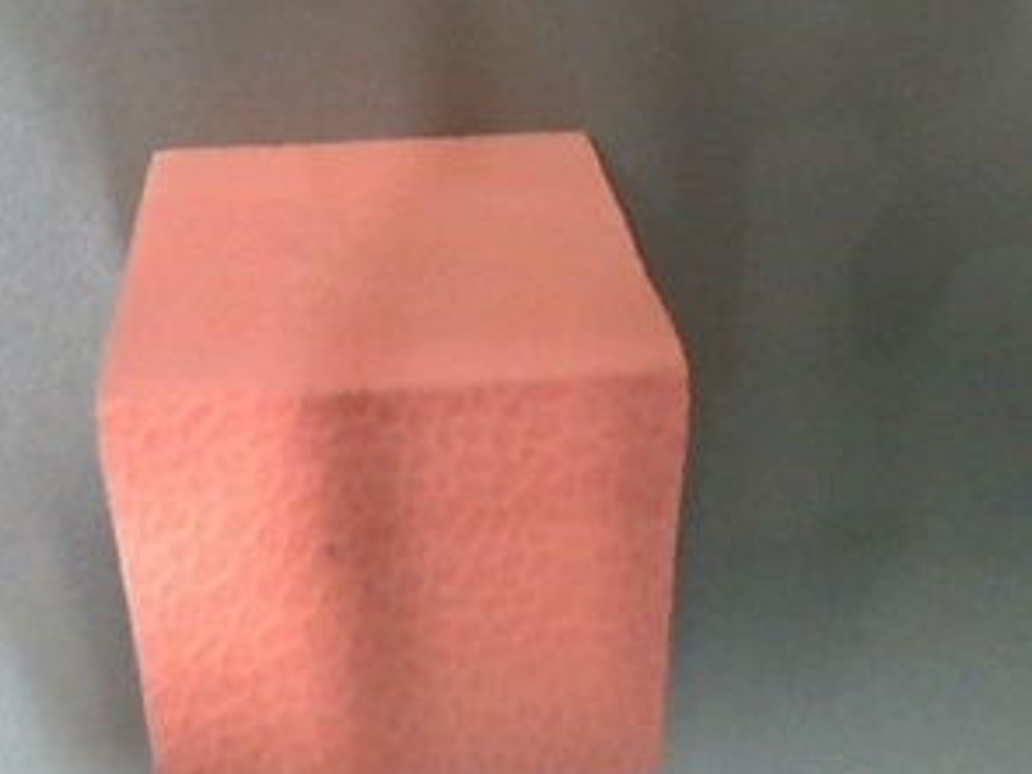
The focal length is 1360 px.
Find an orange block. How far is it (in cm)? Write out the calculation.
Pixel: (397, 376)
Edges: (105, 484), (681, 460)
Size in pixels = √((681 − 105)² + (484 − 460)²) = 576 px
Actual size ≈ 5.5 cm
Depth = focal length × actual size ÷ size in pixels = 1360 × 5.5 ÷ 576 = 13.0 cm
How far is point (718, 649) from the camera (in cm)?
22.6
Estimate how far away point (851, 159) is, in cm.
19.0
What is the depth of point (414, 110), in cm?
18.1
